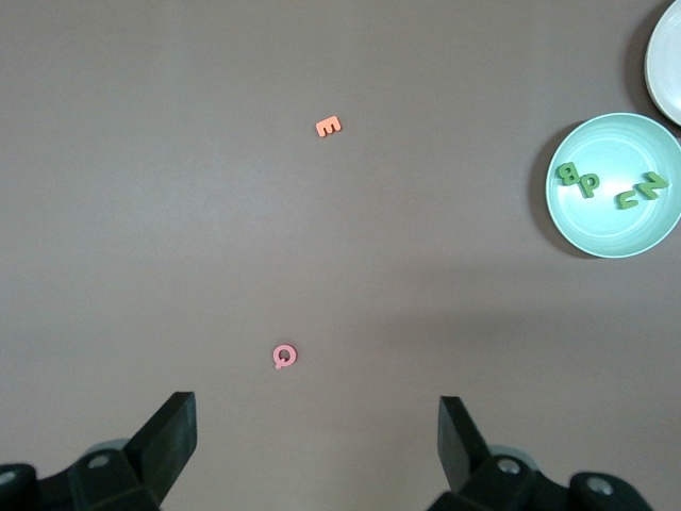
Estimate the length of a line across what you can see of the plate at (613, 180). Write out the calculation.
Physical span ≈ 19.5 cm
Edges: (613, 114), (613, 257)
Span in pixels = 257 − 114 = 143 px
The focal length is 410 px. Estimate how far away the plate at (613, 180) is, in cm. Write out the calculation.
Depth = focal length × physical span ÷ span in pixels = 410 × 19.5 ÷ 143 = 55.9 cm
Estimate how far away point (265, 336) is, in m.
0.603
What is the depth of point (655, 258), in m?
0.594
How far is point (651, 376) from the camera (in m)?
0.607
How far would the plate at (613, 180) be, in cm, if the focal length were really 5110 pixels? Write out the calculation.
Depth = focal length × physical span ÷ span in pixels = 5110 × 19.5 ÷ 143 = 696.8 cm
